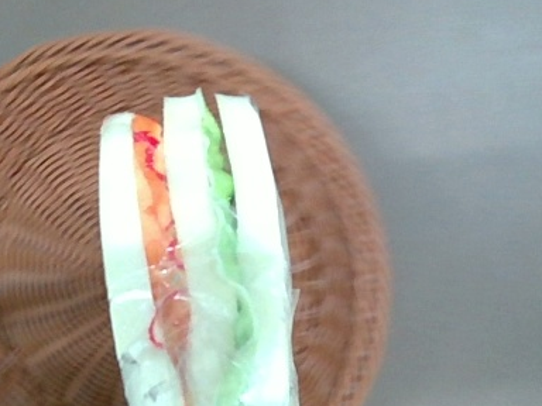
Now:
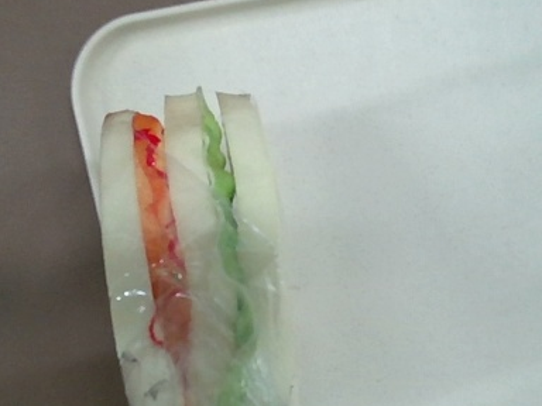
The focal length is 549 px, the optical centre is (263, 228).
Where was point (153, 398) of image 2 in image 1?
moved
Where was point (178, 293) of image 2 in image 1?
moved
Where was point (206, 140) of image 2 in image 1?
moved
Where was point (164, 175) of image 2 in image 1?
moved
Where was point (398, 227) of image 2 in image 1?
out of view
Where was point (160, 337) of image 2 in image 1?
moved
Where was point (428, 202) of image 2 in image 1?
out of view
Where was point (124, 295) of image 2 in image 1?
moved
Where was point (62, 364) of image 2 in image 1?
out of view
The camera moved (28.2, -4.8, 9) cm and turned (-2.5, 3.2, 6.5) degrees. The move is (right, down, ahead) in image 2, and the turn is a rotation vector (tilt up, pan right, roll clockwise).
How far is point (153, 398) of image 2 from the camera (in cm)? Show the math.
Match in image 1: it moved, so can't triangulate
Depth by eye: about 12.0 cm
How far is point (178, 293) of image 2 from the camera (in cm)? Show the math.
Match in image 1: it moved, so can't triangulate
Depth by eye: about 12.7 cm
